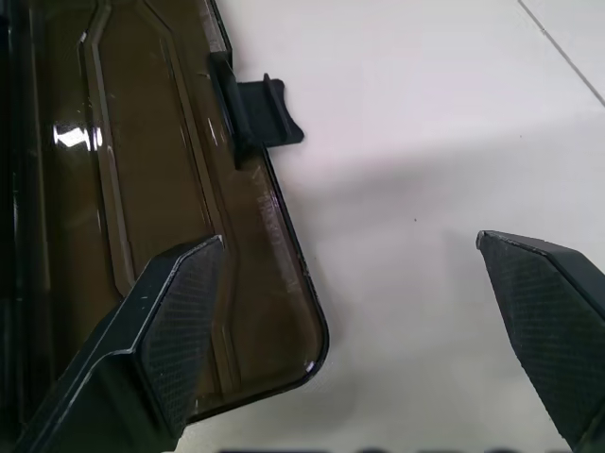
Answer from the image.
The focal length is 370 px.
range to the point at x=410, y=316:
11.8 centimeters
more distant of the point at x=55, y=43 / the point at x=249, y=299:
the point at x=55, y=43
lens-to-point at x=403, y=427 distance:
10.4 centimeters
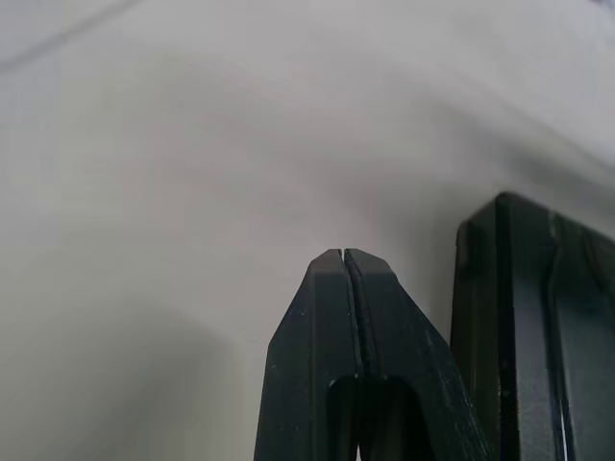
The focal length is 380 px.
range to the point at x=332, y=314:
6.5 centimeters
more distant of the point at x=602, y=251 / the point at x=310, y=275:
the point at x=602, y=251
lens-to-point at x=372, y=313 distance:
6.5 centimeters
